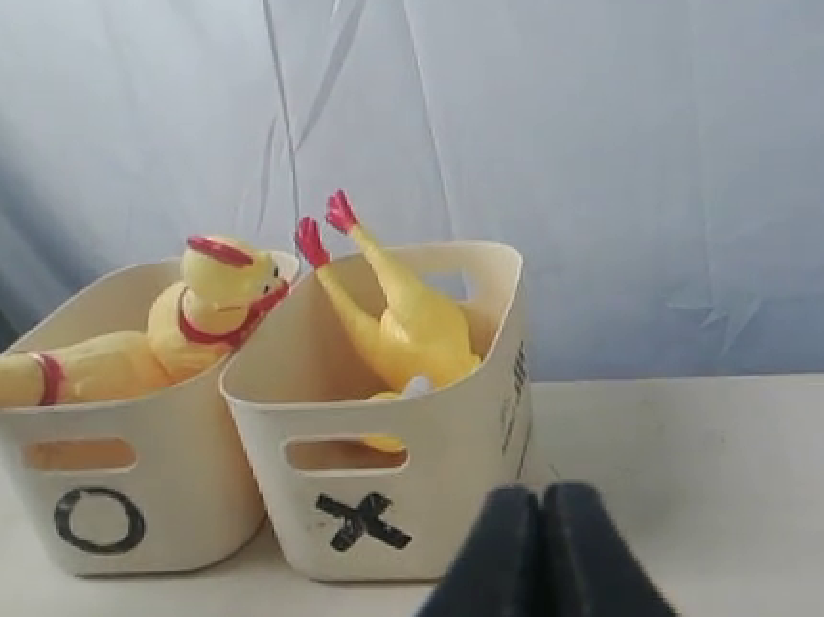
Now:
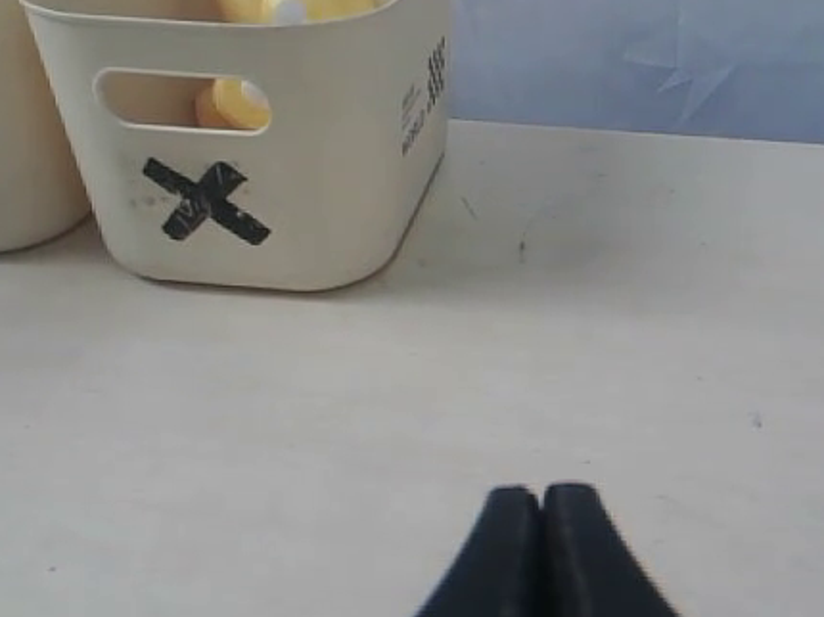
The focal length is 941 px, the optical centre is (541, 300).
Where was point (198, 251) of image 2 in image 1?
[357, 557]
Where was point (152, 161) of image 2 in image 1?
[322, 497]
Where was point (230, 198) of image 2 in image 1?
[381, 517]
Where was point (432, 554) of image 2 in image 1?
out of view
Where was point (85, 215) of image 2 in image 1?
[263, 525]
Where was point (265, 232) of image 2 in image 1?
[407, 539]
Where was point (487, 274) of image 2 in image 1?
hidden
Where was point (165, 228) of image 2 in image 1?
[332, 544]
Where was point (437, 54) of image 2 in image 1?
[519, 356]
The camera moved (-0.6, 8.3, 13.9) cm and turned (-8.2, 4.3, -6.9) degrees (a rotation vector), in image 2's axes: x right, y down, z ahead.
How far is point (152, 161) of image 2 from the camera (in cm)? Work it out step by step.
Same point in image 1: (322, 497)
Lens distortion: small
Corrected for the turn = (322, 497) rotated by (8.2, -4.3, 6.9) degrees = (236, 331)
Disparity in y = 331 - 161 = 170 px
Pixels from centre = 331 - 300 = 31 px
Depth = (focal length * move down - pixels from centre * move ahead) / disparity = (941 * 8.3 - 31 * 13.9) / 170 = (7810.3 - 430.9) / 170 = 7379.4 / 170 = 43.4 cm
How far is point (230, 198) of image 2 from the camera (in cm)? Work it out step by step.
Same point in image 1: (381, 517)
Lens distortion: small
Corrected for the turn = (381, 517) rotated by (8.2, -4.3, 6.9) degrees = (295, 357)
Disparity in y = 357 - 198 = 159 px
Pixels from centre = 357 - 300 = 57 px
Depth = (focal length * move down - pixels from centre * move ahead) / disparity = (941 * 8.3 - 57 * 13.9) / 159 = (7810.3 - 792.3) / 159 = 7018 / 159 = 44.1 cm
